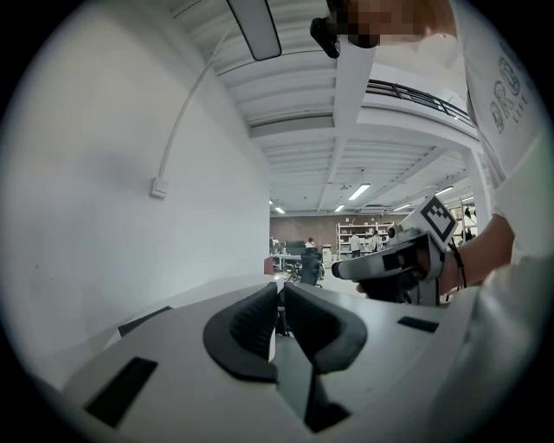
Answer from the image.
Kindly provide the distance between pixel (247, 189) and pixel (288, 194). [feet]
Answer:
8.8 feet
Looking at this photo, what's the depth of pixel (388, 148)? [feet]
Answer:
5.6 feet
Camera-to-pixel (368, 176) range? [feet]
Answer:
9.4 feet
Depth of pixel (253, 142) from the viewer? [feet]
Answer:
5.6 feet
Check whether the distance from the camera to pixel (247, 189) exceeds 8.1 feet. (Y/N)
Answer:
N
